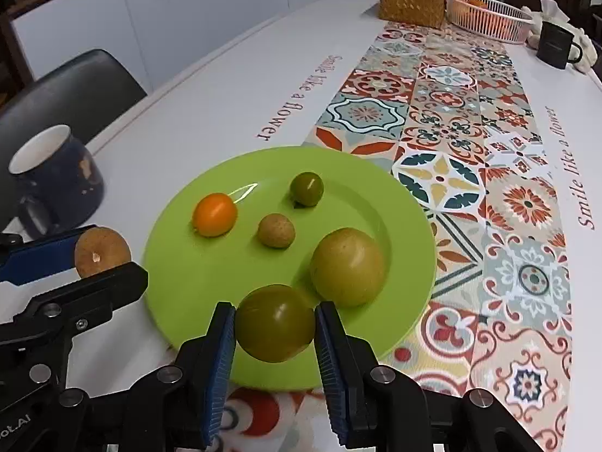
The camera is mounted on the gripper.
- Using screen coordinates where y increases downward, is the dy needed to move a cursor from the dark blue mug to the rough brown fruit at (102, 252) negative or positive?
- Positive.
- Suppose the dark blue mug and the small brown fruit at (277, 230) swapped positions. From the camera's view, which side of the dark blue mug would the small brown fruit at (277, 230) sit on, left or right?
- Left.
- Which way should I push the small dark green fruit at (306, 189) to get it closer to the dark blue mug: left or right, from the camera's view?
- Left.
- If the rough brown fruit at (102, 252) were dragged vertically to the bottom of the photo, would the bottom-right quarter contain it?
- No.
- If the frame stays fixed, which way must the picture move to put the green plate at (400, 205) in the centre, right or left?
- Left.
